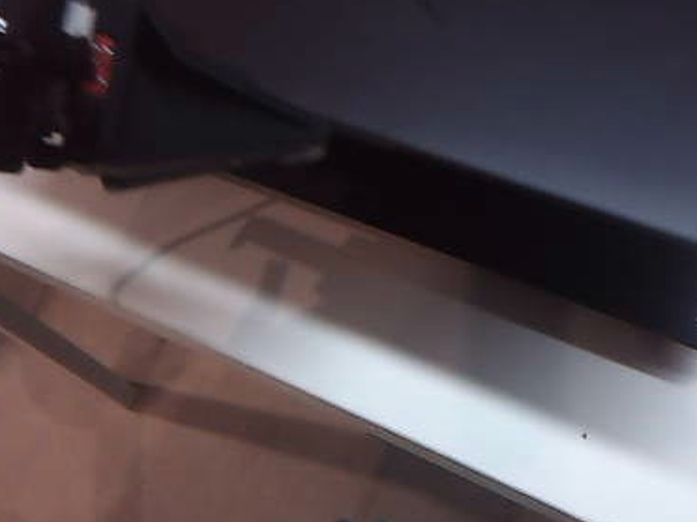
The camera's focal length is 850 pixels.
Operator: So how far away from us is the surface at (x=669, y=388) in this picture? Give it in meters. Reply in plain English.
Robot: Estimated at 0.336 m.
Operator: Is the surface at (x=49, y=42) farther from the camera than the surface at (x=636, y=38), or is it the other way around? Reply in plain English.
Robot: That's the surface at (x=636, y=38).
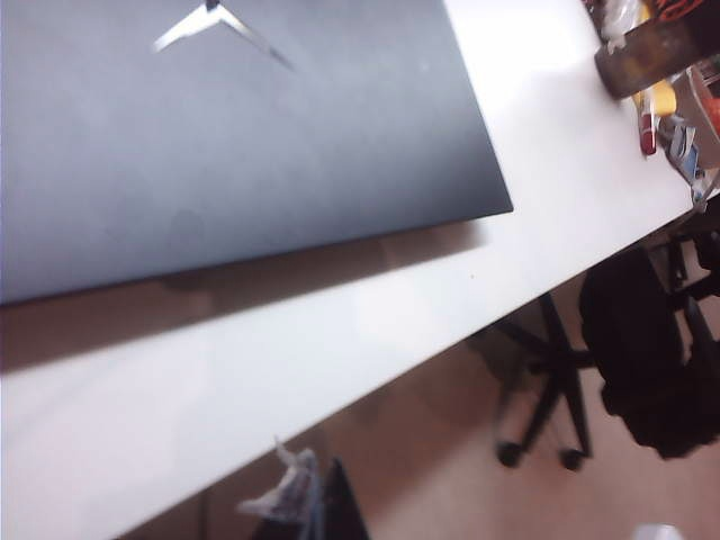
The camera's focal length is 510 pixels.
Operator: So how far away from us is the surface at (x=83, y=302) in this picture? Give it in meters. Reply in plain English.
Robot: Estimated at 0.154 m.
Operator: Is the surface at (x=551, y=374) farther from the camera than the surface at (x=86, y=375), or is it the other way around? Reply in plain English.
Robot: That's the surface at (x=551, y=374).
